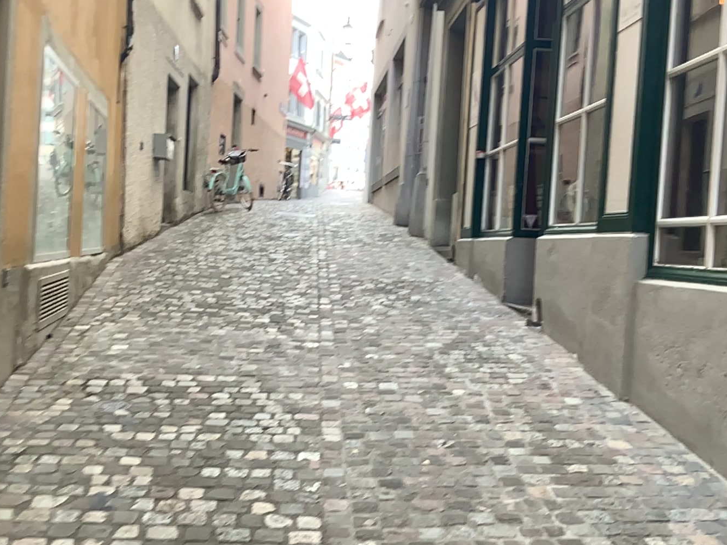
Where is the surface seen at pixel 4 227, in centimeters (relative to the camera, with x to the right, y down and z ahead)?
(-170, -21, 408)

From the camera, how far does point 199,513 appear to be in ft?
9.72

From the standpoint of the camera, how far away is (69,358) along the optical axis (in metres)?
4.94

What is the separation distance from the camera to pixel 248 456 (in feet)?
11.5

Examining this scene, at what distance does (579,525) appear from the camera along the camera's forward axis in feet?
9.76

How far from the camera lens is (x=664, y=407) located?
4.01m

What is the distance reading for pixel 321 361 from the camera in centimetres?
497

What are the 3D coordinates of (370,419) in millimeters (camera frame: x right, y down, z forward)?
(35, 679, 4027)

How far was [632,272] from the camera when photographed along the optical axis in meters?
4.43

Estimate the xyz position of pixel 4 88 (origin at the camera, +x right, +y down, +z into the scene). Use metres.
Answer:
(-1.68, -0.86, 4.03)

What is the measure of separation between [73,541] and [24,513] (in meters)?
0.29

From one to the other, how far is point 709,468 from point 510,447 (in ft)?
2.59

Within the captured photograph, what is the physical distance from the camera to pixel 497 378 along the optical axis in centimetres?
475

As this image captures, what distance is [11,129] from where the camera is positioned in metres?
4.10
